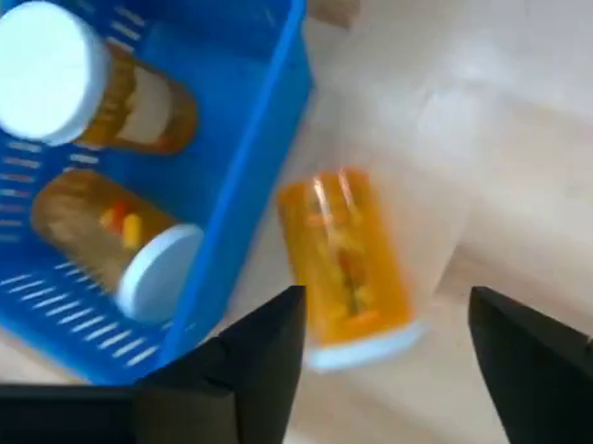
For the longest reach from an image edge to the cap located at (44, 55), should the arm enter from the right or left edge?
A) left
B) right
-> B)
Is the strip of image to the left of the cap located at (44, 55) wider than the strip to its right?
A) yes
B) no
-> B)
